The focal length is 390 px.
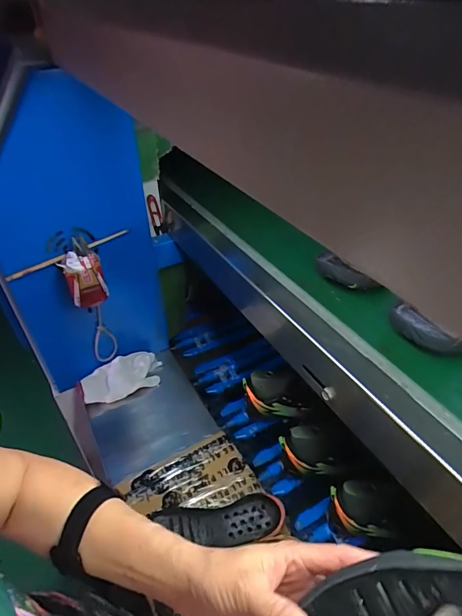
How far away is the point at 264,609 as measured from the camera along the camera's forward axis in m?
0.235

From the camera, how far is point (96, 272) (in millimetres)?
697

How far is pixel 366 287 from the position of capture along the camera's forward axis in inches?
20.83

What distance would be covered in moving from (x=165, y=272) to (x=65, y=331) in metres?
0.251

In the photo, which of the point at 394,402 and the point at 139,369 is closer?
the point at 394,402

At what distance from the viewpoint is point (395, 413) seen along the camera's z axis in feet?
1.305

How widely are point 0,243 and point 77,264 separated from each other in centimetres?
96.8

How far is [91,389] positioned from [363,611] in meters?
0.738

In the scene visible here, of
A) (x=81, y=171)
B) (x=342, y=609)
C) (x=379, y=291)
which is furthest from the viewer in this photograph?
(x=81, y=171)

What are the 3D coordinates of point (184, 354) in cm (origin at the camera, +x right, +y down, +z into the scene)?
(-12.3, 12.5, 102.8)

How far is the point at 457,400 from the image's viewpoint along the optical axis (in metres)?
0.417

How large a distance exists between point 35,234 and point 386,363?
127.0 centimetres

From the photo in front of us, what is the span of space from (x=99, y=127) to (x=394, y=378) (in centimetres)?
62.1

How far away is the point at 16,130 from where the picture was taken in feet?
3.024

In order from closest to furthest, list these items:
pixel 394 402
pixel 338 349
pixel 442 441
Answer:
pixel 442 441, pixel 394 402, pixel 338 349

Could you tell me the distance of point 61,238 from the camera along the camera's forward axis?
0.709m

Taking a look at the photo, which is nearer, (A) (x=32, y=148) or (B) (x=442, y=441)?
(B) (x=442, y=441)

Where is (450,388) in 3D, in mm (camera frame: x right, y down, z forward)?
(241, 89, 424)

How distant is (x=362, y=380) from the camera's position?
1.416ft

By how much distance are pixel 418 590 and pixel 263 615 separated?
9.4 cm

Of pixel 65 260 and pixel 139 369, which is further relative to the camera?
pixel 139 369

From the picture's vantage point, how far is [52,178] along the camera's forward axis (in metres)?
1.042

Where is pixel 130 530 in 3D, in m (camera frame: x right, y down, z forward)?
(-0.085, 0.188, 0.326)
